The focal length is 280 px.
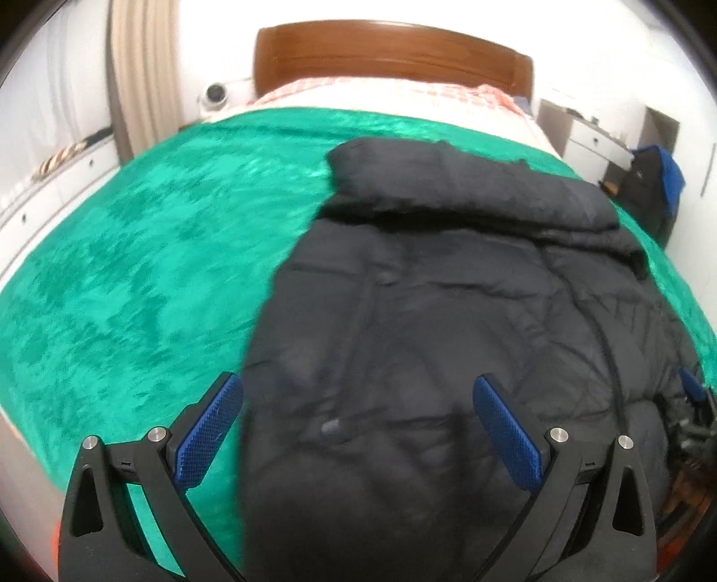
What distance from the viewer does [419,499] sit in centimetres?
9.8

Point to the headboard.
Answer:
(390, 58)

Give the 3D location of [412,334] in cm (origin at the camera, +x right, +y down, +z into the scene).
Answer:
(3.3, 2.2, 15.7)

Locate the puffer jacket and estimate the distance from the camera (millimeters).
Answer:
(448, 336), 152 millimeters

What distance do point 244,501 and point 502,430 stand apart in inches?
4.55

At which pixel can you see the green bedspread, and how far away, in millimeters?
[135, 291], 222 millimeters

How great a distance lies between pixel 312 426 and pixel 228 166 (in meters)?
0.486

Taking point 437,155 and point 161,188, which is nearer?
point 437,155

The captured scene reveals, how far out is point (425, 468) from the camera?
0.107 meters

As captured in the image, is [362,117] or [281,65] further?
[281,65]

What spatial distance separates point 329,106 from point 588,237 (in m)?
1.242

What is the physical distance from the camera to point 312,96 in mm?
1200

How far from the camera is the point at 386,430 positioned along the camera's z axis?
0.122 metres

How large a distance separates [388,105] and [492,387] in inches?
55.06

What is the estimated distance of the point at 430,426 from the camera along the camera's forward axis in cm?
11.9

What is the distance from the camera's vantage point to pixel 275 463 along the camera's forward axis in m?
0.112

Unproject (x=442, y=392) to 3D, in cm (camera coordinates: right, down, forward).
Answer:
(4.5, 4.8, 12.8)

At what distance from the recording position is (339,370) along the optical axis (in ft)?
0.478

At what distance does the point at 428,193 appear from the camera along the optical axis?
249mm

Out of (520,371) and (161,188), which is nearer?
(520,371)
